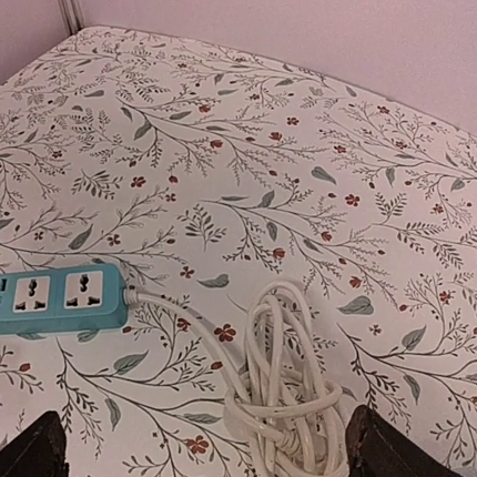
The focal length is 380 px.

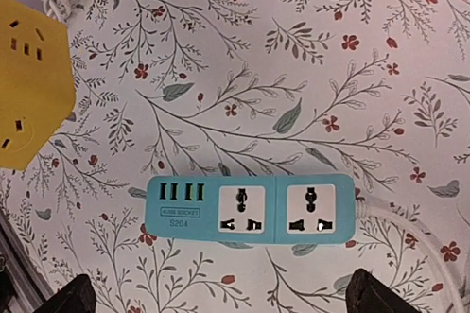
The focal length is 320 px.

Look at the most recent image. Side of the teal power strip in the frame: right.
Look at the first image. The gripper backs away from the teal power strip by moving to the right.
